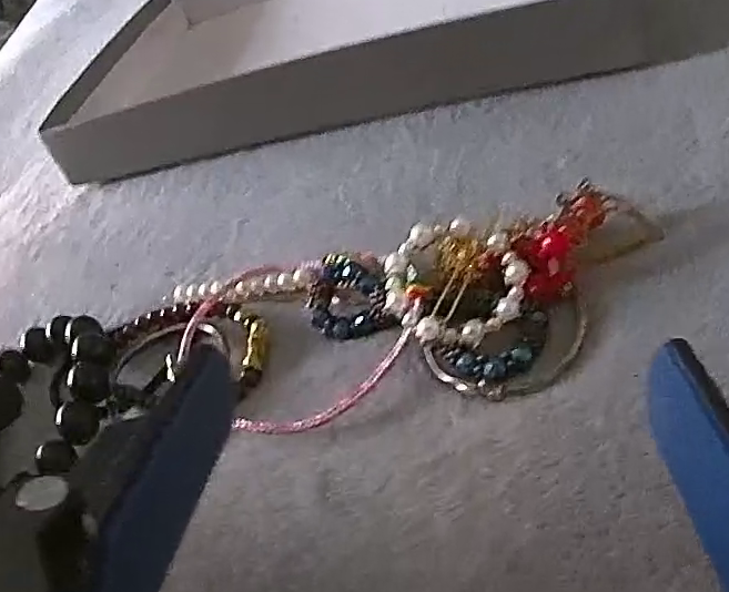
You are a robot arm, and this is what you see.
**Where along the depth axis is point (x=630, y=53), counting from the camera?**
9.3 inches.

**Point (x=351, y=93) — depth?**
10.5 inches.

**From this vantage point, how far off is point (x=508, y=128)?**
9.6 inches.

